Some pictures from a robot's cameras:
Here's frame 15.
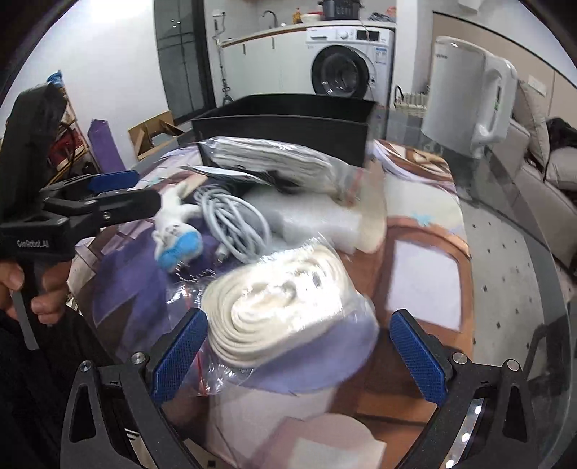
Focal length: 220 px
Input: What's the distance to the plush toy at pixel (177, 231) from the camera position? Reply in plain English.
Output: It's about 5.3 inches away.
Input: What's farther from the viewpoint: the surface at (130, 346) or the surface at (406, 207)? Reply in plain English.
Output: I think the surface at (406, 207).
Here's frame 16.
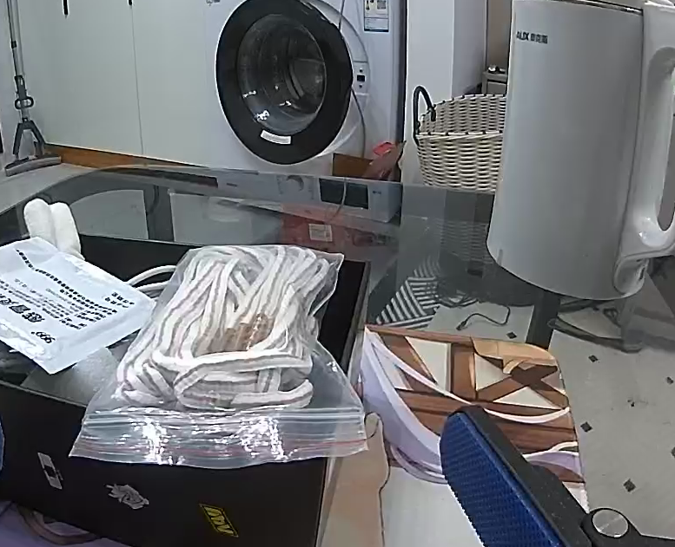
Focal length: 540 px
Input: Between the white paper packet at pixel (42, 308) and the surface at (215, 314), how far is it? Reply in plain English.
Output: Roughly 2.6 inches.
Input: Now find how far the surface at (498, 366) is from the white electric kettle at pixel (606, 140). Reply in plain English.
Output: Around 6.8 inches, point to point.
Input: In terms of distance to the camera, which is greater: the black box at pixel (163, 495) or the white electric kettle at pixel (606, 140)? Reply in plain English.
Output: Farther: the white electric kettle
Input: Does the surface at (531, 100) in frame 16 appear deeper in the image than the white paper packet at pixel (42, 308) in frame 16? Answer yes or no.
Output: yes
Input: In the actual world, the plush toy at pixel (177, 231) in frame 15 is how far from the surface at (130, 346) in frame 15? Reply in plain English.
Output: Estimated: 3.5 inches.
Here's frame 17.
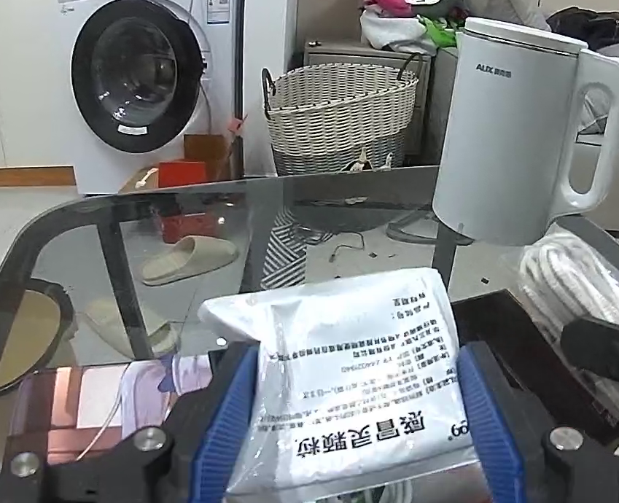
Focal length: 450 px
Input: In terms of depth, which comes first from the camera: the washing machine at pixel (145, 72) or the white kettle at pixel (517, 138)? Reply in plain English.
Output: The white kettle, it seems.
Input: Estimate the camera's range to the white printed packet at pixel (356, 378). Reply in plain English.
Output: That's 4.9 inches.
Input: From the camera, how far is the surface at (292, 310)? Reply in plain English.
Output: I'd estimate 5.5 inches.
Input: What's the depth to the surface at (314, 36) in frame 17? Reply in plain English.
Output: 66.6 inches from the camera.
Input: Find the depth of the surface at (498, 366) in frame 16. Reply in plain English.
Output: The depth is 11.6 inches.
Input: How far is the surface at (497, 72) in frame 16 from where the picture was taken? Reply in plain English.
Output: I'd say 56.6 inches.
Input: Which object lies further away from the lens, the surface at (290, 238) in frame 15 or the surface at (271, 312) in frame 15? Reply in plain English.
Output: My answer is the surface at (290, 238) in frame 15.
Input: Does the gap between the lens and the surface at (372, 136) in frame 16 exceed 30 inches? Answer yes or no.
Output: yes
